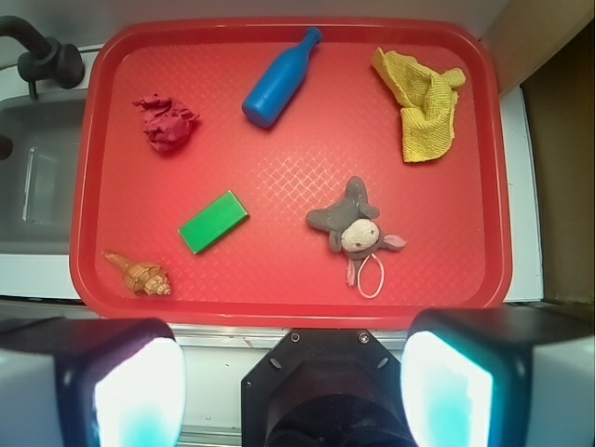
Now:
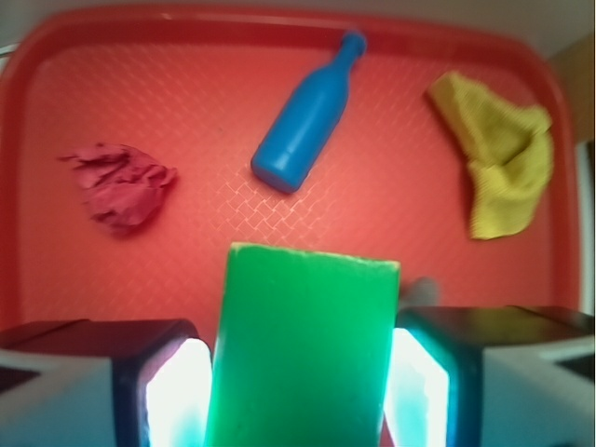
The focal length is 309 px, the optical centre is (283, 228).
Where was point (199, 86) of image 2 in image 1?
[218, 67]
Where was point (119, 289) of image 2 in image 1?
[161, 188]
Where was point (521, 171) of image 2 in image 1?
[429, 107]
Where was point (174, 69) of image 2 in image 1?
[203, 58]
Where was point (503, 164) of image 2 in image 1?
[420, 105]
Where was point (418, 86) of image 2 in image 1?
[366, 61]
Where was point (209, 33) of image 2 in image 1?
[225, 35]
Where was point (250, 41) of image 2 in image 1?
[250, 39]
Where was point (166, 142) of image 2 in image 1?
[195, 101]
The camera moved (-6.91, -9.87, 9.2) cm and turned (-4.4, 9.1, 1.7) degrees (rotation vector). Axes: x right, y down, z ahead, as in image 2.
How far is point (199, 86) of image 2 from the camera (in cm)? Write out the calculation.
In image 1: (218, 67)
Lens distortion: small
Without the rotation = (218, 67) rotated by (4.4, -9.1, -1.7) degrees = (154, 29)
Parallax in y = 29 - 86 = -57 px
Pixels from centre = 29 - 228 = -199 px
Depth = (focal length · move down - pixels from centre · move ahead) / parallax = (309 · (-9.87) - (-199) · 9.2) / (-57) = (-3049.83 - (-1830.8)) / (-57) = -1219.03 / (-57) = 21.4 cm
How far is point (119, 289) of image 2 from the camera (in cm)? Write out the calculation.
In image 1: (161, 188)
Lens distortion: small
Without the rotation = (161, 188) rotated by (4.4, -9.1, -1.7) degrees = (96, 164)
Parallax in y = 164 - 289 = -125 px
Pixels from centre = 164 - 228 = -64 px
Depth = (focal length · move down - pixels from centre · move ahead) / parallax = (309 · (-9.87) - (-64) · 9.2) / (-125) = (-3049.83 - (-588.8)) / (-125) = -2461.03 / (-125) = 19.7 cm
